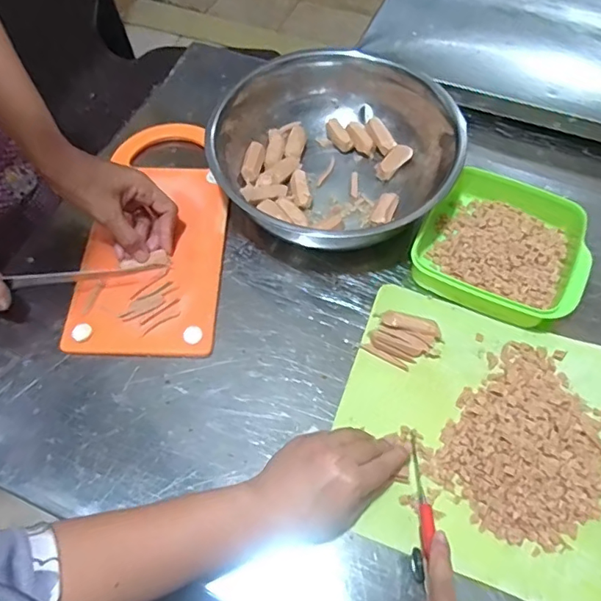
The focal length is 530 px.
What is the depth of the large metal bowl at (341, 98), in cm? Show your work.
Edges: (205, 150), (467, 150)
Real size ≈ 28.5 cm
Size in pixels = 467 - 205 = 262 px
Distance = focal length × real size / size in pixels = 530 × 28.5 / 262 = 57.7 cm
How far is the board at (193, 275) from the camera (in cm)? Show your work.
Edges: (162, 124), (135, 355)
Real size ≈ 25.1 cm
Size in pixels = √((162 - 135)² + (355 - 124)²) = 233 px
Distance = focal length × real size / size in pixels = 530 × 25.1 / 233 = 57.1 cm
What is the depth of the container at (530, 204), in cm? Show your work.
Edges: (424, 221), (587, 281)
Real size ≈ 18.0 cm
Size in pixels = √((587 - 424)² + (281 - 221)²) = 174 px
Distance = focal length × real size / size in pixels = 530 × 18.0 / 174 = 54.8 cm
